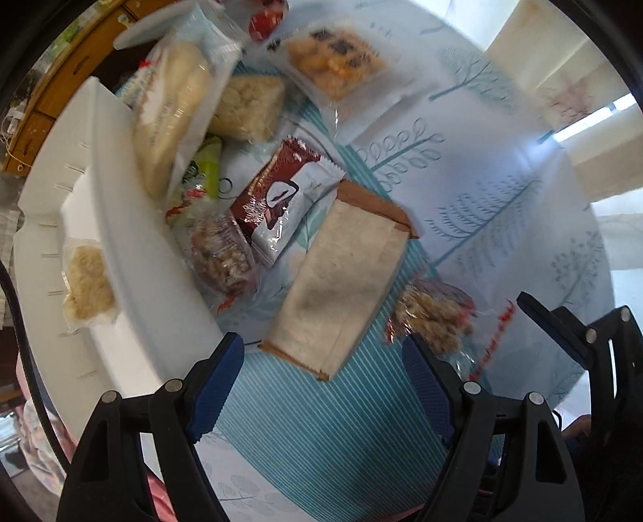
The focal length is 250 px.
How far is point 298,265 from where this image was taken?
0.568 ft

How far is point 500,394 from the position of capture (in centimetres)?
16.0

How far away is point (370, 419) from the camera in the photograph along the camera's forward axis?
172mm

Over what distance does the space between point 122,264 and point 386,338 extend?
17.5 cm

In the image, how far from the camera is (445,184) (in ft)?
0.529

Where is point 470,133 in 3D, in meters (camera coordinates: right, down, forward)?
(0.126, -0.117, 0.157)

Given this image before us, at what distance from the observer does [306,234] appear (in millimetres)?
172

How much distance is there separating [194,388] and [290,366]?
112mm

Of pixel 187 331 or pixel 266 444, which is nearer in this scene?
pixel 187 331

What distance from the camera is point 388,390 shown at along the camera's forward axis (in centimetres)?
16.9

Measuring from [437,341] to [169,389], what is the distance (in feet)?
0.464

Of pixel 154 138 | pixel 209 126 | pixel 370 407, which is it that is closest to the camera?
pixel 154 138

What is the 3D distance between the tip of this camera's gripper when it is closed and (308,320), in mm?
31

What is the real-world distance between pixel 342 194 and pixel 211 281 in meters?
0.106

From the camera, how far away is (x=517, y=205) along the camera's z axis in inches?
6.10

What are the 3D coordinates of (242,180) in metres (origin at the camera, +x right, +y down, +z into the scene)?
(-0.060, -0.071, 0.175)

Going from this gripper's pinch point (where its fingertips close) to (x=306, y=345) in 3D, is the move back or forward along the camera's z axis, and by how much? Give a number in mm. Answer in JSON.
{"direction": "forward", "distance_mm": 30}

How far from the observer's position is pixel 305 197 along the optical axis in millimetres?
160

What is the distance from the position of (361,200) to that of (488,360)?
164 mm

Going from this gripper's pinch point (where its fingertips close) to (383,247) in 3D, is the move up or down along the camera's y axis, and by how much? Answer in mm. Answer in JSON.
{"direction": "up", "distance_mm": 50}

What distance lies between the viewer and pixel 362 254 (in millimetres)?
155

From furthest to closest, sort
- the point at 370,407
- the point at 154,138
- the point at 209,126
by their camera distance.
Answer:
the point at 370,407, the point at 209,126, the point at 154,138

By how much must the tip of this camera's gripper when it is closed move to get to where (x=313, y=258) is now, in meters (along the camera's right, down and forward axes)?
(-0.004, -0.044, 0.029)

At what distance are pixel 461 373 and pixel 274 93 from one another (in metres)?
0.259

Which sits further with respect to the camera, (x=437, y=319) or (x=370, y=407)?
(x=370, y=407)

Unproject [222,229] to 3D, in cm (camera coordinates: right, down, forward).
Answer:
(-6.4, -2.8, 15.1)

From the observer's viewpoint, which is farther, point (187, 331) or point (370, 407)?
point (370, 407)
